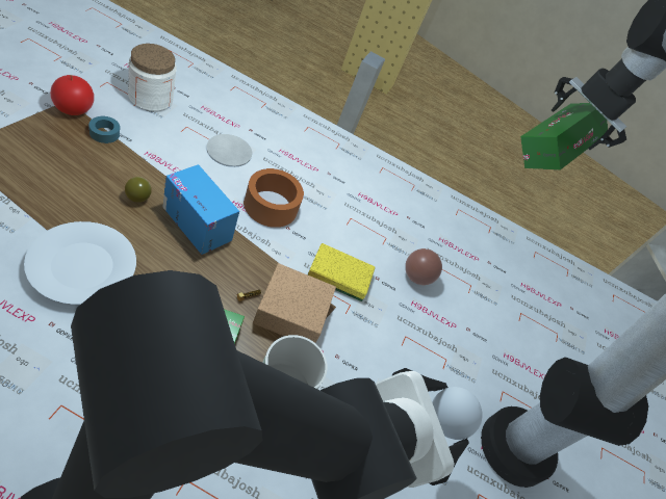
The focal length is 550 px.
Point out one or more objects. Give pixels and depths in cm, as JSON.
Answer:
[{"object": "coaster", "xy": [229, 150], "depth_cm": 107.4}, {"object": "box", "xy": [562, 136], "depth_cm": 98.3}, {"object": "sponge", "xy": [342, 271], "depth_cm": 94.4}]

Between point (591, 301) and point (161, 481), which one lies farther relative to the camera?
point (591, 301)

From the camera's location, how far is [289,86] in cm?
256.6

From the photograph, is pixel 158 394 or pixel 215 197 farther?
pixel 215 197

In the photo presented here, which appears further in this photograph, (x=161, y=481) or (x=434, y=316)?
(x=434, y=316)

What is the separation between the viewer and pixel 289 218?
0.99m

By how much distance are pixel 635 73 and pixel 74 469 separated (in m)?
0.95

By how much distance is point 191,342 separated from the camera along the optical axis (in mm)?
287

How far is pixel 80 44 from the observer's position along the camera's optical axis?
114.1 cm

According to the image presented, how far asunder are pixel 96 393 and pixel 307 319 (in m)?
0.57

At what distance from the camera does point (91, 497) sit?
360mm

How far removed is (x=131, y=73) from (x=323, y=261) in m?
0.51

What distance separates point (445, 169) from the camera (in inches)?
99.73

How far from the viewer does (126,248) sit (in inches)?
33.66

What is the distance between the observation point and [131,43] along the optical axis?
1193 mm

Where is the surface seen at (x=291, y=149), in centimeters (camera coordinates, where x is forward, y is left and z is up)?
(113.7, 8.5, 20.8)

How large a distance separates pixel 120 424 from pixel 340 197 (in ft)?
2.82

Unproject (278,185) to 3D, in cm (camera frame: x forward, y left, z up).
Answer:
(103.1, 10.3, 12.0)
